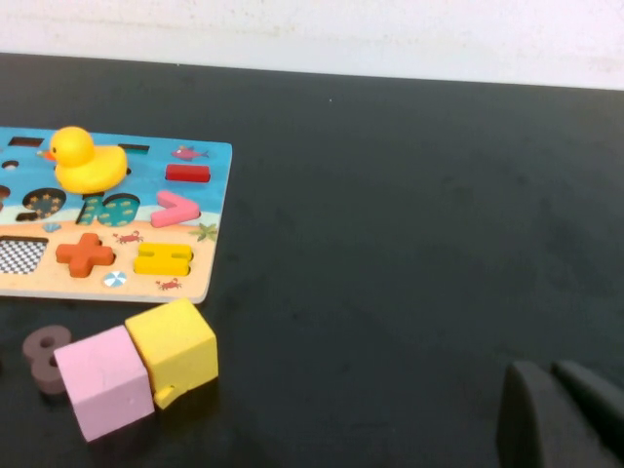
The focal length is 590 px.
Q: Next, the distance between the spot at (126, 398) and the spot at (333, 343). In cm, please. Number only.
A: 11.7
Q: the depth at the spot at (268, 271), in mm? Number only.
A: 373
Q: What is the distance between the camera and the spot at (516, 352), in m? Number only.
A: 0.341
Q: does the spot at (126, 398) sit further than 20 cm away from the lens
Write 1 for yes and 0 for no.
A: 1
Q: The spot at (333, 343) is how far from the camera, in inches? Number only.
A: 13.2
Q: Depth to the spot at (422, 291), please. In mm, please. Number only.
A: 372
